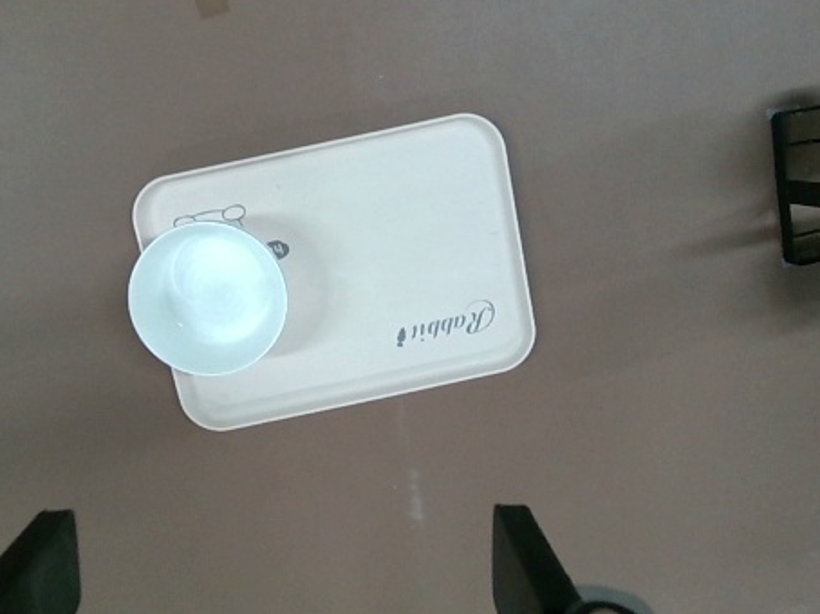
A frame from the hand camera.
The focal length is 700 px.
Prompt: How far must you still advance to be level with the white bowl near [208, 288]? No need to be exact.
Response: 16 in

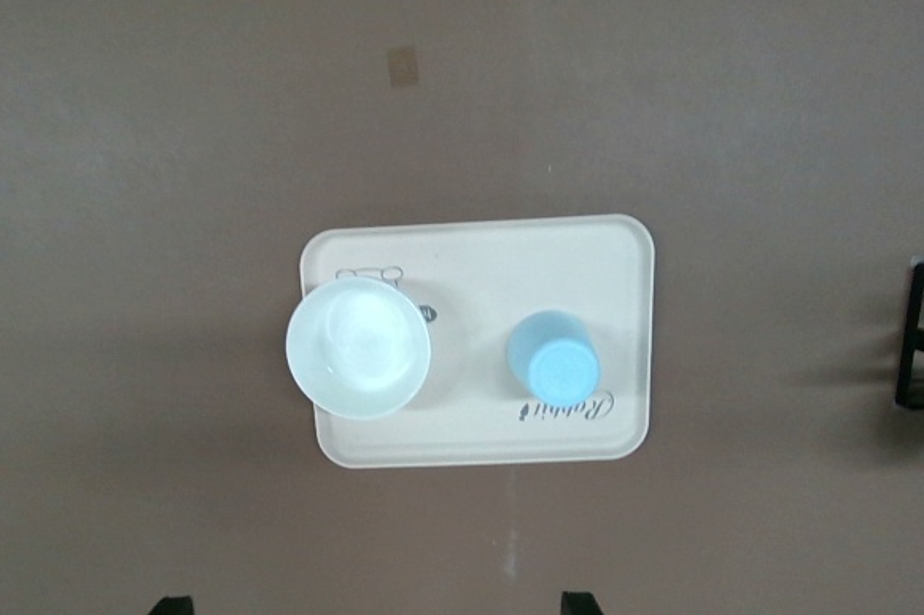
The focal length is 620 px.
Prompt: How far must you still advance to be level with the white bowl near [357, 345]? No need to be exact.
Response: 15 in

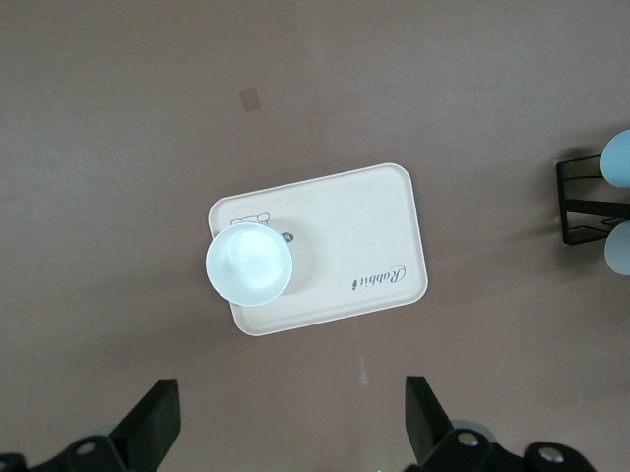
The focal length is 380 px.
Prompt: How far must you still advance to be level with the white bowl near [248, 258]? No need to be exact.
Response: 16 in

